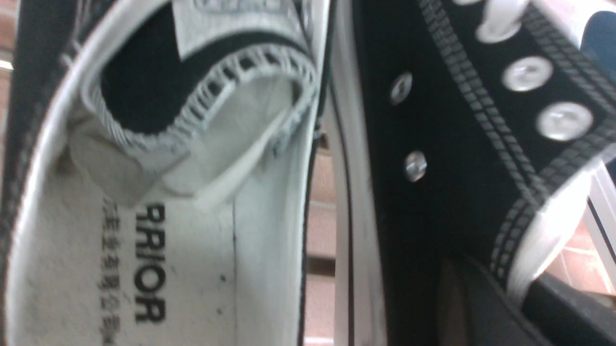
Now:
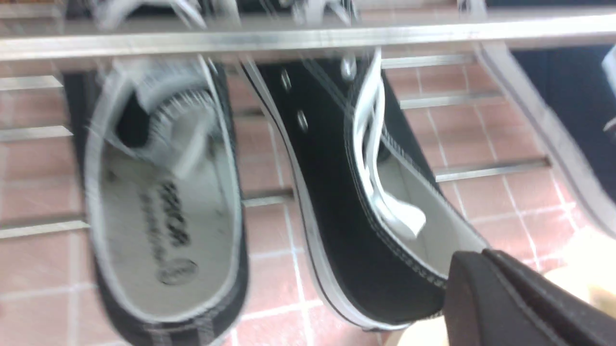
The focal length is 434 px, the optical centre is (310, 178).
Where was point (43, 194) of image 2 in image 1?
out of view
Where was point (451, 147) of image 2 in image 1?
hidden
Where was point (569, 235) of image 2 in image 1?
out of view
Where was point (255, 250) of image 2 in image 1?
hidden
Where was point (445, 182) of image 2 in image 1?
hidden
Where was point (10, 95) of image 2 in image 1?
out of view
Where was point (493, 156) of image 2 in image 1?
hidden
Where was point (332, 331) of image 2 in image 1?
out of view
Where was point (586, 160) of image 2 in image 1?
out of view
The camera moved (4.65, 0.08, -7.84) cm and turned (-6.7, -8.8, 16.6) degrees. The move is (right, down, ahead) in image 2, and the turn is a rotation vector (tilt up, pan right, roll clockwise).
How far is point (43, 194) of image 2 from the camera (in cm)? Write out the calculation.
Match in image 1: out of view, so can't triangulate
Depth ≈ 29.9 cm
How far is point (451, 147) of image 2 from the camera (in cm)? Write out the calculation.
Match in image 1: hidden, so can't triangulate
Depth ≈ 37.7 cm
